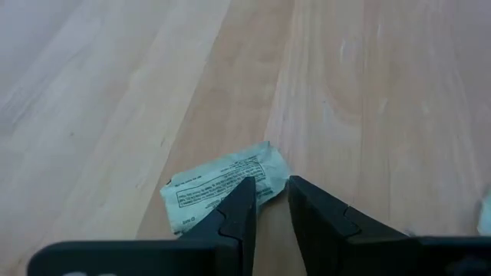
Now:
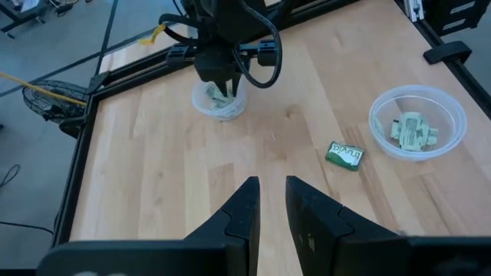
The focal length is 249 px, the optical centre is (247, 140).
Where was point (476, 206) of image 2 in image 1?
out of view
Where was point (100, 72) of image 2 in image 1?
out of view
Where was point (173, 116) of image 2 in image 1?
out of view
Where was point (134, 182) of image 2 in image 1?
out of view
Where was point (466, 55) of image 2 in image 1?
out of view
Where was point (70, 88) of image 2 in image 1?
out of view
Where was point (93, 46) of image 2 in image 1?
out of view
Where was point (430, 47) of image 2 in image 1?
out of view
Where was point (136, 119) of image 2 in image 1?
out of view
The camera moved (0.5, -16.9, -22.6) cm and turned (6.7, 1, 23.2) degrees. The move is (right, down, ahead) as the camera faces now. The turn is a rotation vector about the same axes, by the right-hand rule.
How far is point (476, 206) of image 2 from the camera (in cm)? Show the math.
Match in image 1: out of view, so can't triangulate
Estimated depth ≈ 29.7 cm
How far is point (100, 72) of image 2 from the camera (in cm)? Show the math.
Match in image 1: out of view, so can't triangulate
Estimated depth ≈ 70.3 cm
